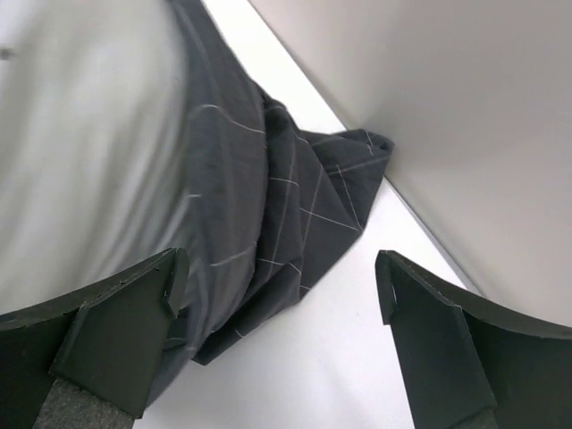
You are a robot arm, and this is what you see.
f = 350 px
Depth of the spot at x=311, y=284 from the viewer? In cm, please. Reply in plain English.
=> The estimated depth of the spot at x=311, y=284 from the camera is 45.4 cm.
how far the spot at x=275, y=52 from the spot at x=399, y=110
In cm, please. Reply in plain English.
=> Going straight from the spot at x=275, y=52 to the spot at x=399, y=110 covers 24.3 cm.
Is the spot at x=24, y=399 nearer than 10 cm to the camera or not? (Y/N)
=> Y
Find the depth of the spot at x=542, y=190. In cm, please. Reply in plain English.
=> Looking through the camera, the spot at x=542, y=190 is about 36.0 cm away.
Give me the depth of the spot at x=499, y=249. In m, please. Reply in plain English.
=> The camera sees the spot at x=499, y=249 at a depth of 0.451 m.
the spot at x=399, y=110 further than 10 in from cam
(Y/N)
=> Y
